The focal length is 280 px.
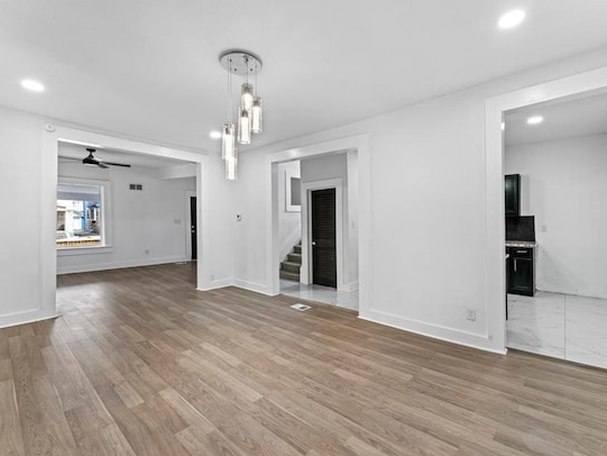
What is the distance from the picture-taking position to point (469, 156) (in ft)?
9.36

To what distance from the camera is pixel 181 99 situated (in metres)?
3.36

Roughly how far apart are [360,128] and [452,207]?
1.65 metres

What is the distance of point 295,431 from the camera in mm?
1807

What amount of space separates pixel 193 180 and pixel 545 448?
33.1 feet

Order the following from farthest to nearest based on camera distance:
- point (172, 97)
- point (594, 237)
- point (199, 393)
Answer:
point (594, 237)
point (172, 97)
point (199, 393)

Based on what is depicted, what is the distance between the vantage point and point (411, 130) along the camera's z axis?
3.33 meters

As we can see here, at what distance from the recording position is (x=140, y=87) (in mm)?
3049

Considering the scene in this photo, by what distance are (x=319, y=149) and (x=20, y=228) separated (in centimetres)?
410

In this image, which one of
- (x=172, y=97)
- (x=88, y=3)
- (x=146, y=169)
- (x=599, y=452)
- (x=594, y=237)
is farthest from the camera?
(x=146, y=169)

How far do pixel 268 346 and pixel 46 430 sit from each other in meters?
1.70

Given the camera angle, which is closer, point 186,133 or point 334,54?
point 334,54

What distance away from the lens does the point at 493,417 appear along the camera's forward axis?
1.82m

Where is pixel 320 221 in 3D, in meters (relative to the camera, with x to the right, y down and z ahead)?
(0.38, -0.13, 5.95)

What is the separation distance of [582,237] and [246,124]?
18.8ft

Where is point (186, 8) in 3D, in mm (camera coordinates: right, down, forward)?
(-745, -1421, 1874)

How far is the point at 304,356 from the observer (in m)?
2.81

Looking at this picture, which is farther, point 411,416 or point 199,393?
point 199,393

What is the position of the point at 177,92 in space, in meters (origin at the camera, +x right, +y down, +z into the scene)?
(-1.35, -1.48, 3.18)

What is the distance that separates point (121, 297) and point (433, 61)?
5814 millimetres

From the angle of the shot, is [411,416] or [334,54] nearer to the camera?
[411,416]

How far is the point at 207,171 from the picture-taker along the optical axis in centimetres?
578

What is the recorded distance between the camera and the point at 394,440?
1679 mm
